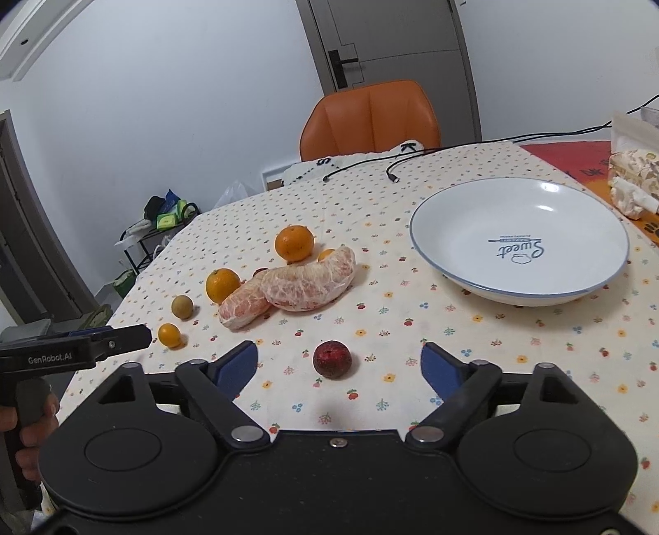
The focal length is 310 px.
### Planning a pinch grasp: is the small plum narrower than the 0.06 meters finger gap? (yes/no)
yes

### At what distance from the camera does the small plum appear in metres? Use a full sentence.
Looking through the camera, the small plum is about 0.199 meters away.

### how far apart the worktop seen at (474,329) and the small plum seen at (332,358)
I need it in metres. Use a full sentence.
Measured point to point, the worktop and the small plum are 0.104 meters apart.

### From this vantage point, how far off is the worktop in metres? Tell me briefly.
From the lens, the worktop is about 0.205 meters away.

